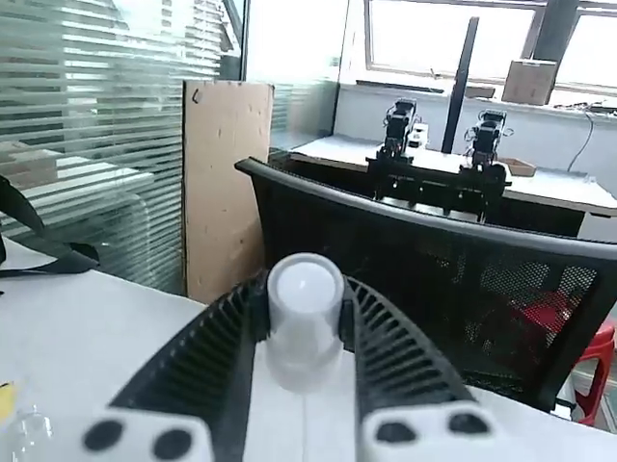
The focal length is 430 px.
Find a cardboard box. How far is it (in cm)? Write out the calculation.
Pixel: (530, 79)
Opposite edges: (508, 77), (551, 85)
Size in the image = √((551 − 508)² + (85 − 77)²) = 44 px
Physical size ≈ 23.6 cm
Distance from the camera = focal length × physical size ÷ size in the image = 430 × 23.6 ÷ 44 = 230.6 cm
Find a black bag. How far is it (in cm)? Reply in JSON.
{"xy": [65, 265], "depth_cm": 67.5}
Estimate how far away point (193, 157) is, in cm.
137.7
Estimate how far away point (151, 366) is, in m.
0.089
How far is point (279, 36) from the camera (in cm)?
177.6
